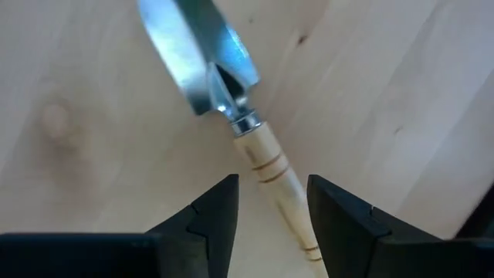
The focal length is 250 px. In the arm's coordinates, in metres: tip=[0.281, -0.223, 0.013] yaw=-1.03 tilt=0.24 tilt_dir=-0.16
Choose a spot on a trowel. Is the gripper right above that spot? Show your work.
Trowel: at (201, 49)
Where the gripper would land: (270, 182)
Offset right in the picture ≈ -0.030 m
Offset up in the picture ≈ 0.057 m
Picture right, in the arm's axes = (cos(yaw), sin(yaw)) = (cos(-1.03), sin(-1.03)) = (0.515, -0.857)
Picture up, in the arm's axes = (-sin(yaw), cos(yaw)) = (0.857, 0.515)
Move = offset right × picture right + offset up × picture up = -0.030 × (0.515, -0.857) + 0.057 × (0.857, 0.515) = (0.033, 0.055) m
Goal = tip + move = (0.281, -0.223) + (0.033, 0.055) = (0.314, -0.168) m
Length of the move = √(0.033² + 0.055²) = 0.064 m
Lined up (within 0.02 m)? 0.064 ≥ 0.02, so no
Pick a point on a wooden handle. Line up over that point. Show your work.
Wooden handle: at (258, 145)
Where the gripper would land: (270, 182)
Offset right in the picture ≈ -0.006 m
Offset up in the picture ≈ 0.017 m
Picture right, in the arm's axes = (cos(yaw), sin(yaw)) = (cos(-1.03), sin(-1.03)) = (0.515, -0.857)
Picture up, in the arm's axes = (-sin(yaw), cos(yaw)) = (0.857, 0.515)
Move = offset right × picture right + offset up × picture up = -0.006 × (0.515, -0.857) + 0.017 × (0.857, 0.515) = (0.011, 0.014) m
Goal = tip + move = (0.281, -0.223) + (0.011, 0.014) = (0.292, -0.209) m
Length of the move = √(0.011² + 0.014²) = 0.018 m
Lined up to begin with (within 0.02 m)? 0.018 < 0.02, so yes
